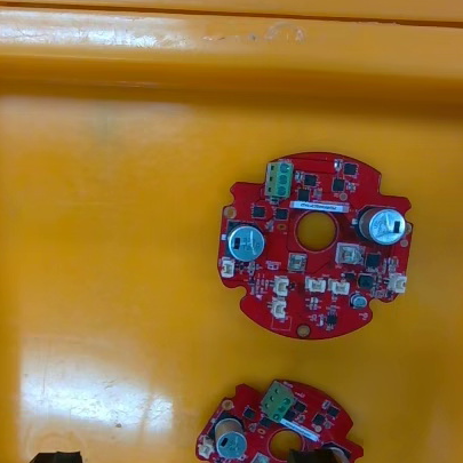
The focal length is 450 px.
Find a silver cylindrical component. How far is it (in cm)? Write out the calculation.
Pixel: (230, 438)
Edges: (230, 418), (230, 457)
Span in pixels = 457 - 418 = 39 px
True span: about 2.0 cm
Distance from the camera = focal length * true span / span in pixels = 450 * 2.0 / 39 = 23.1 cm
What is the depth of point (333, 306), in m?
0.219
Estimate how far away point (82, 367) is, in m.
0.254
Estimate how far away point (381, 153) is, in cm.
21.0
